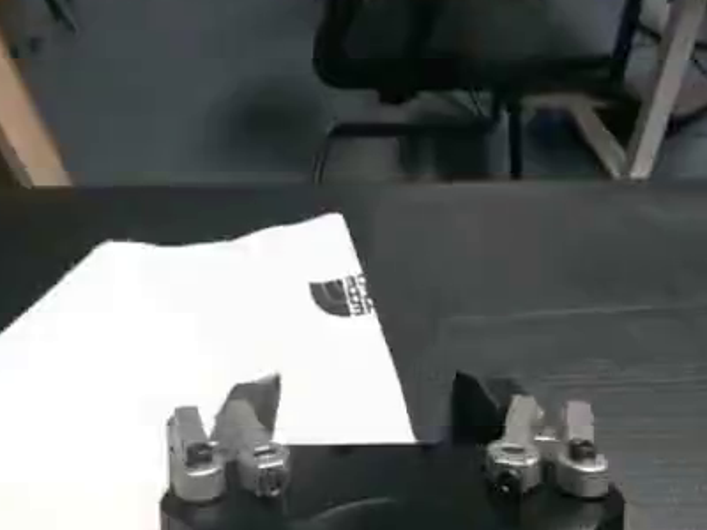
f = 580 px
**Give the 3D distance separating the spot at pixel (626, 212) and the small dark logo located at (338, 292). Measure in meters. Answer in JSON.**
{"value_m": 0.157}

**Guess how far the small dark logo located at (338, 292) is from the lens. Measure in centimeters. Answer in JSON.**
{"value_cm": 26.5}

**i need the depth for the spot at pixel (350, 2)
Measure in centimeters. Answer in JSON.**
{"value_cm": 124.1}

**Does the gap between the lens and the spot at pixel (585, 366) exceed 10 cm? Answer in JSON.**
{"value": true}

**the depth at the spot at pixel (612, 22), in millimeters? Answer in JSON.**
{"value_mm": 2568}

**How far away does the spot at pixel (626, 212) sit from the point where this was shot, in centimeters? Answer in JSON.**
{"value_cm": 29.8}

